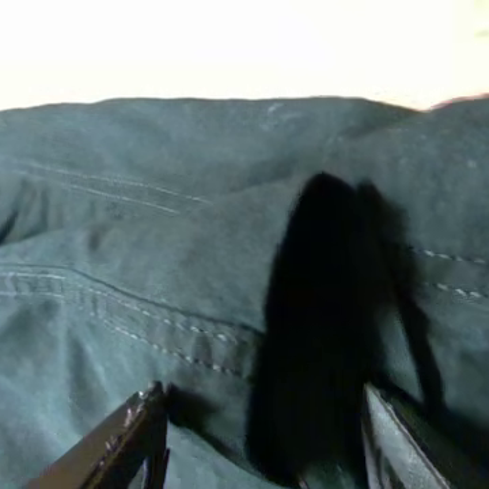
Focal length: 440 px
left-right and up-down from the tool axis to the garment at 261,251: Left: 3mm, then up: 32mm.
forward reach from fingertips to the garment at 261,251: 10mm.
